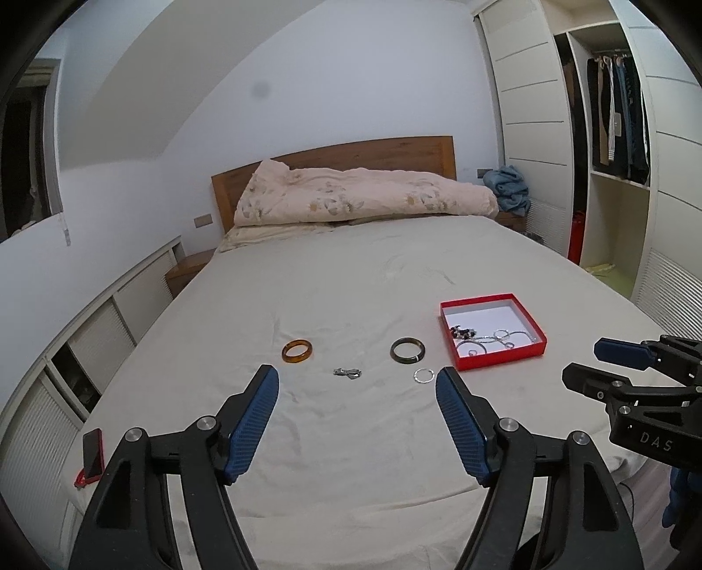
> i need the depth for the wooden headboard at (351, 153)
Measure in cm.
173
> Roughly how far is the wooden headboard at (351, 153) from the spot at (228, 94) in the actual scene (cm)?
109
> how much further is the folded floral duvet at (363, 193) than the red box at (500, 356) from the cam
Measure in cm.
104
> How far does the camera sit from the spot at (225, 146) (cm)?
162
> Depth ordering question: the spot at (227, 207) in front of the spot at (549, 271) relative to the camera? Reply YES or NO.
NO
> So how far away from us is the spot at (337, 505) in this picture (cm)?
30
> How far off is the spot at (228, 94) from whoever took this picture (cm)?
142
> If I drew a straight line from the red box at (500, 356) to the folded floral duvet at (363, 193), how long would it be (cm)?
130
